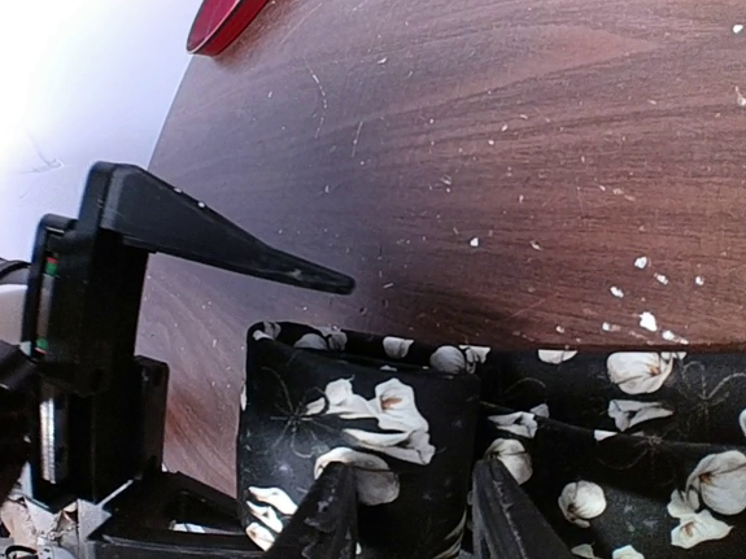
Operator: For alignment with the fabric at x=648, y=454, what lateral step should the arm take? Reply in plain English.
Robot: The lateral shift required before the jaws line up with the fabric at x=648, y=454 is 0.052 m to the right.
